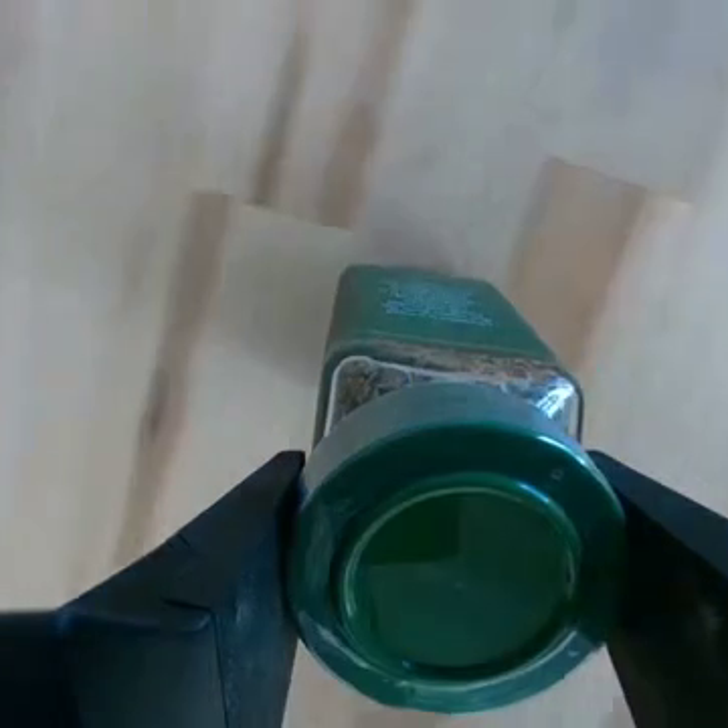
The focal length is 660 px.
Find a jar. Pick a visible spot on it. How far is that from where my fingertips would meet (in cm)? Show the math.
Where the fingertips would meet: at (444, 479), depth ~ 10.9 cm
Jar: at (458, 549), depth ~ 8.0 cm
Forward = object depth - fingertip depth = 8.0 - 10.9 = -2.9 cm
Right of the fingertips ~ -0.1 cm
Down from the fingertips ~ 0.4 cm
Total distance = sqrt(forward**2 + right**2 + down**2) = sqrt((-2.9)**2 + (-0.1)**2 + 0.4**2) = 2.9 cm
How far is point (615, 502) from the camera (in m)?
0.081
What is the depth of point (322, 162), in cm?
17.2
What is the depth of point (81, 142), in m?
0.166
